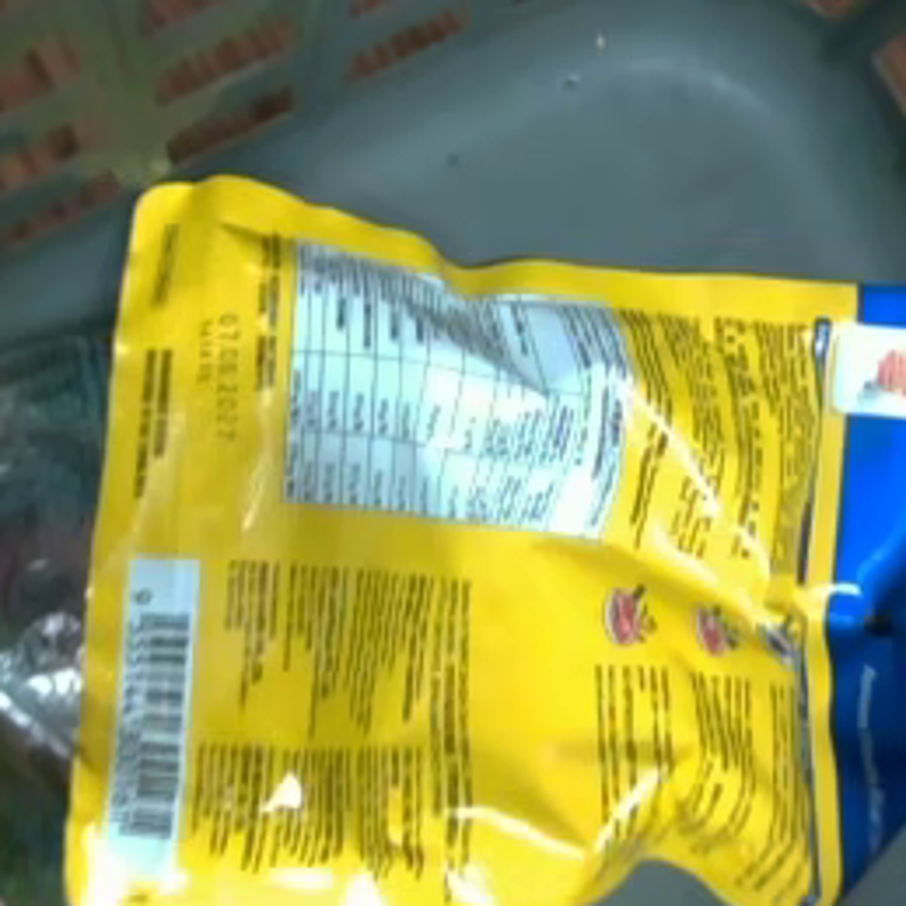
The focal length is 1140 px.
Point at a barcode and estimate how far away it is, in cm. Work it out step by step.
Pixel: (159, 585)
Endpoints: (139, 868), (164, 561)
Apparent size = √((164 - 139)² + (868 - 561)²) = 308 px
Physical size ≈ 5.1 cm
Depth = focal length × physical size / apparent size = 1140 × 5.1 / 308 = 18.9 cm
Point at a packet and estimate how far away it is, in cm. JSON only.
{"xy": [519, 540], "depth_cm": 21.3}
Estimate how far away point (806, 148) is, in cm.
23.8
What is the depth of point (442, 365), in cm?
20.2
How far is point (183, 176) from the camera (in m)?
0.212
